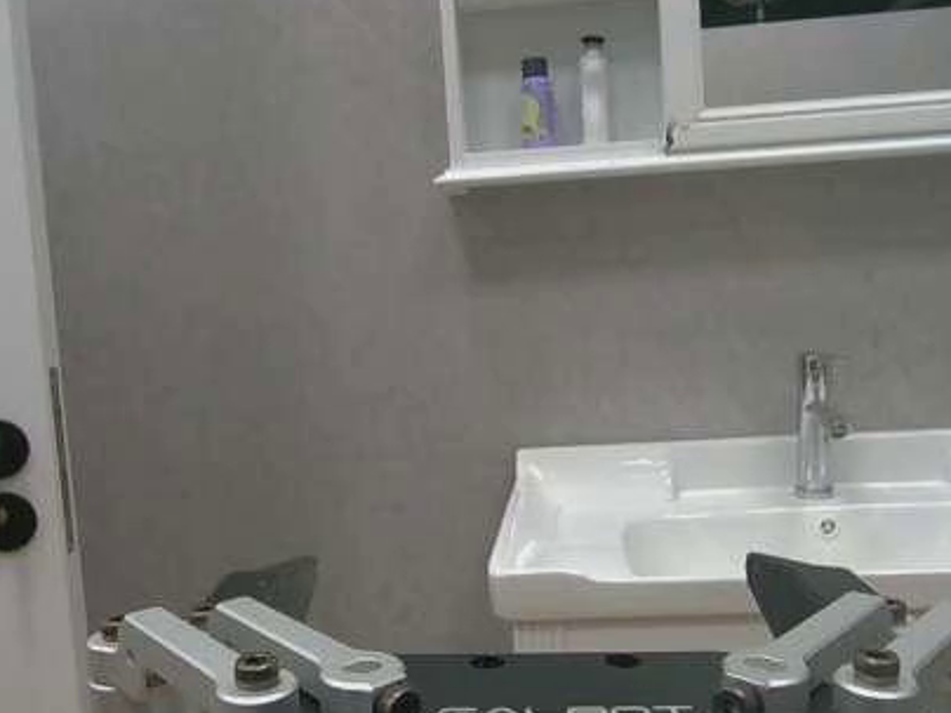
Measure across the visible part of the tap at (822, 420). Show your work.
True span ≈ 19.1 cm
Opposite edges: (820, 498), (825, 354)
Apparent span = √((825 − 820)² + (498 − 354)²) = 144 px
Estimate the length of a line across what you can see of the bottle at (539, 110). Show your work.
True span ≈ 11.9 cm
Opposite edges: (539, 57), (539, 147)
Apparent span = 147 − 57 = 90 px
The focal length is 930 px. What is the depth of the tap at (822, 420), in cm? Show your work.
Distance = focal length × true span ÷ apparent span = 930 × 19.1 ÷ 144 = 123.4 cm
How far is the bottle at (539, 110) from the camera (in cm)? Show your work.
Distance = focal length × true span ÷ apparent span = 930 × 11.9 ÷ 90 = 123.0 cm
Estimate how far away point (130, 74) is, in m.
1.34
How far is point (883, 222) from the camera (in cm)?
125.0
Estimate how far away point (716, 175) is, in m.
1.27
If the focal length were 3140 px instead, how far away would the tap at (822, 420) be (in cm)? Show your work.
Distance = focal length × true span ÷ apparent span = 3140 × 19.1 ÷ 144 = 416.5 cm
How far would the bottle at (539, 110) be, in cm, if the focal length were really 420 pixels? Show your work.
Distance = focal length × true span ÷ apparent span = 420 × 11.9 ÷ 90 = 55.5 cm
